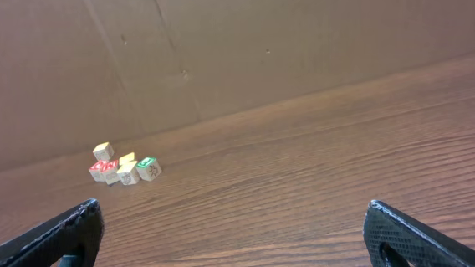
distance, fingertips to the block at (149, 170) (millimetres): 418
the cube at (129, 176) from gripper fingertips (millimetres): 441
